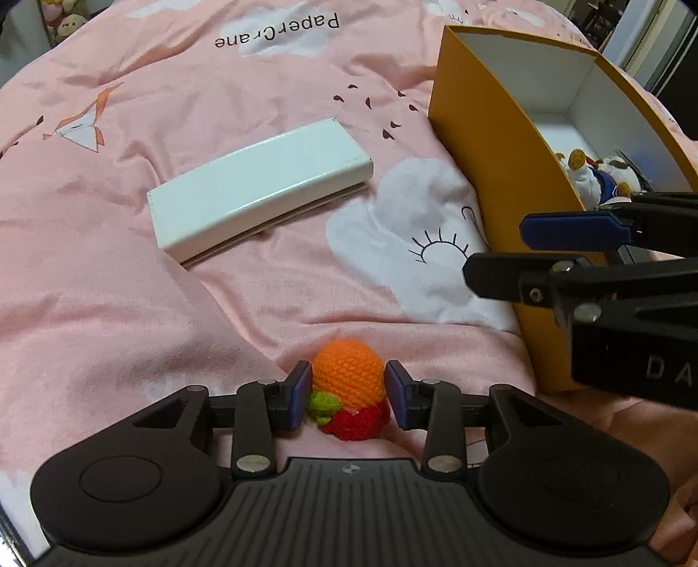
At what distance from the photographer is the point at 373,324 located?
18.8 cm

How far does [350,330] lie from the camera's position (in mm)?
184

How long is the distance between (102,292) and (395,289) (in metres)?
0.163

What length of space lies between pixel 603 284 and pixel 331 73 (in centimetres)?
36.2

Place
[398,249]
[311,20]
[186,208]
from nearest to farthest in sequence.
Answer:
[186,208]
[398,249]
[311,20]

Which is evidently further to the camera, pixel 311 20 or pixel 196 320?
pixel 311 20

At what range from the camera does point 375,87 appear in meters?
0.308

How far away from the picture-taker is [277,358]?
17.0cm

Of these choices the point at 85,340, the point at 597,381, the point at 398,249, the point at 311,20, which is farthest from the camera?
the point at 311,20

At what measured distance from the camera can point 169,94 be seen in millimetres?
241

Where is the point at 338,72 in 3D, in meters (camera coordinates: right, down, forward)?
(-0.019, -0.257, 0.320)

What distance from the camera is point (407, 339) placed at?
18.8cm

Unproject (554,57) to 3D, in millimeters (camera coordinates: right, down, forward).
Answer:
(210, -247, 227)

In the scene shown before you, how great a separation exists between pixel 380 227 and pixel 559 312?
0.151 metres

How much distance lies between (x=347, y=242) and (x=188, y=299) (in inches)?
4.22

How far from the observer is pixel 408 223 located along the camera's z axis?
225 millimetres

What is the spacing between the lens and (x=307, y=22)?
0.320 m

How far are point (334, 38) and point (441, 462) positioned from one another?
46.0cm

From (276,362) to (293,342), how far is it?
0.050ft

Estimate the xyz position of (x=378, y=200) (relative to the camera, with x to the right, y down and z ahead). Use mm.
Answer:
(16, -65, 225)

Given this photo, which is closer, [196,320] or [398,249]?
[196,320]

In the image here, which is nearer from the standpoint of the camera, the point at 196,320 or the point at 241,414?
the point at 241,414

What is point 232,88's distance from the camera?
0.870 ft
